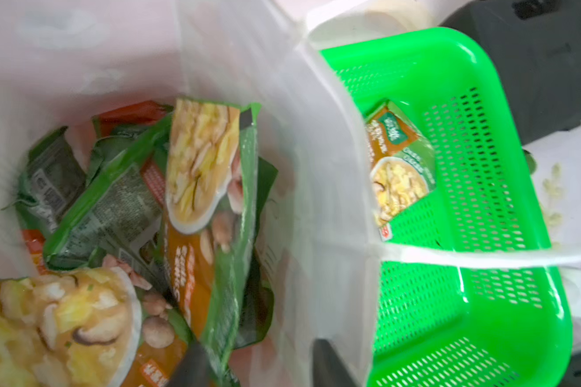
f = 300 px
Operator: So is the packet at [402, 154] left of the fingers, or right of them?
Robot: Right.
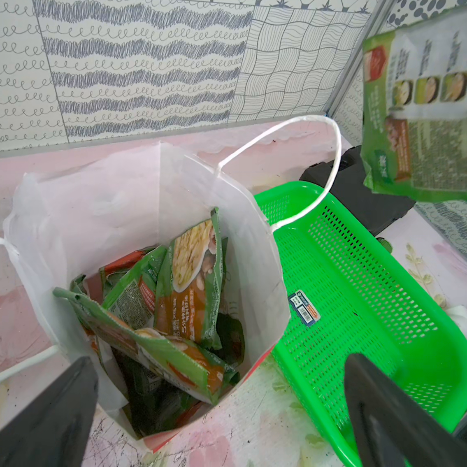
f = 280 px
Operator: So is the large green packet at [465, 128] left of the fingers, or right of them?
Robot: Right.
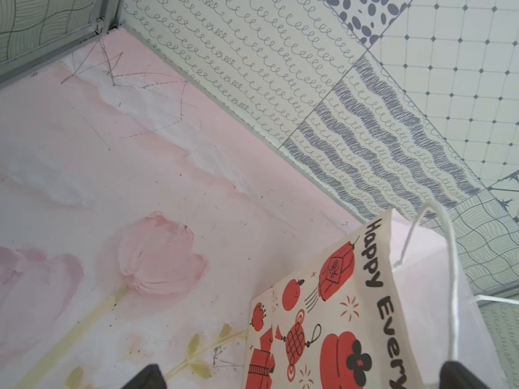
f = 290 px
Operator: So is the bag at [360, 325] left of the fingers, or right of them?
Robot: Right.
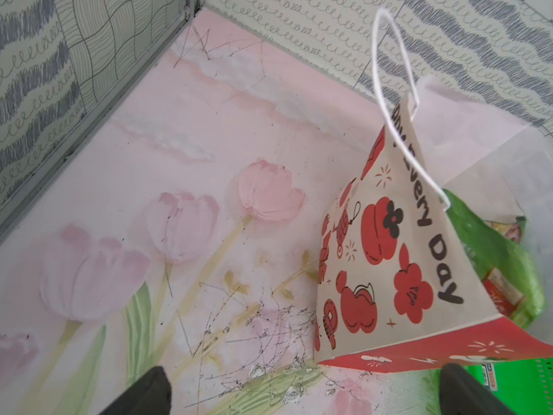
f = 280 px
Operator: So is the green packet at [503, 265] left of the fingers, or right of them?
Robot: Right.
